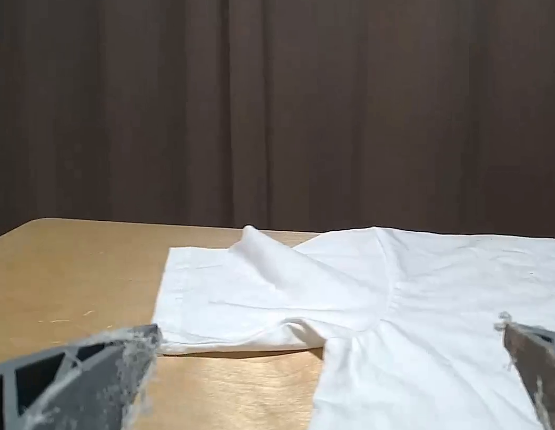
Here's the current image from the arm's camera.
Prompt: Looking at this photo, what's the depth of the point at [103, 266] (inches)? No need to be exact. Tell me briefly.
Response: The point at [103, 266] sits 18 in from the camera.

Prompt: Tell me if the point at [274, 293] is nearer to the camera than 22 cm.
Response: No

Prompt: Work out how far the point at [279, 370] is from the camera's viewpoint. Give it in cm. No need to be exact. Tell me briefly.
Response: The distance between the lens and the point at [279, 370] is 30 cm.

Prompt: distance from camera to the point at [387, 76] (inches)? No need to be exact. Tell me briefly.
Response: The depth of the point at [387, 76] is 39 in.

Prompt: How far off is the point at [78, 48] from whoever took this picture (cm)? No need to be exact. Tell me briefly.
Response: Looking through the camera, the point at [78, 48] is about 109 cm away.

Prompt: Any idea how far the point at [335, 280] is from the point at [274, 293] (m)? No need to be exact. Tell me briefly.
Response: Straight-line distance, the point at [335, 280] to the point at [274, 293]: 0.05 m.

